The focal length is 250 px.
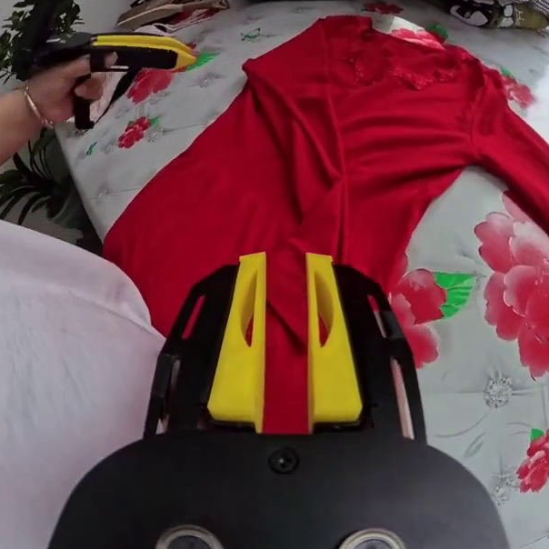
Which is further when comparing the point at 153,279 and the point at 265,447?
the point at 153,279

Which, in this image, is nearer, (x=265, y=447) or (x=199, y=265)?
(x=265, y=447)

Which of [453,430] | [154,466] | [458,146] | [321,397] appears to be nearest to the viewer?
[154,466]

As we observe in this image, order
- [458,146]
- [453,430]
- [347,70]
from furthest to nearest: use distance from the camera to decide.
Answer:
[347,70]
[458,146]
[453,430]

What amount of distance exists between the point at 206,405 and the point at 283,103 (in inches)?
15.15

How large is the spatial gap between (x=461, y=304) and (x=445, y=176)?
0.146 meters

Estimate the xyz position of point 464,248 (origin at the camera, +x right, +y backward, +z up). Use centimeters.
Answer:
(20.1, -22.6, 2.5)

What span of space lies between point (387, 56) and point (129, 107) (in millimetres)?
568

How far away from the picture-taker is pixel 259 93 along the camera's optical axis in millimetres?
336

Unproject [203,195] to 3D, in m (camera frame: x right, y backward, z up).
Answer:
(-0.096, -0.323, 0.105)

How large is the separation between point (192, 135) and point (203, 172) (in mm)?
103

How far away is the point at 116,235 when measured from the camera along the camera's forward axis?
35.3 cm

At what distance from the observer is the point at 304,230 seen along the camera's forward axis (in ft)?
0.906

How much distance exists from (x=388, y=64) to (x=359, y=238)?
0.303 m

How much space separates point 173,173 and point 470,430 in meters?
0.498

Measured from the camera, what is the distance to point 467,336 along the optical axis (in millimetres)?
209

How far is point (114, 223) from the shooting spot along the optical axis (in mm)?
364

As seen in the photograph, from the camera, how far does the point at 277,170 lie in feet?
0.993

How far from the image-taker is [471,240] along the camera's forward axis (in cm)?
22.5

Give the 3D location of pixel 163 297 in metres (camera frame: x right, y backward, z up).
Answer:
(-0.141, -0.304, -0.030)

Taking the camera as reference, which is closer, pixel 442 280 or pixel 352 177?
pixel 442 280

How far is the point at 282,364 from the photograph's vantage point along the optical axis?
25.2 centimetres

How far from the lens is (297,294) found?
26.3 centimetres
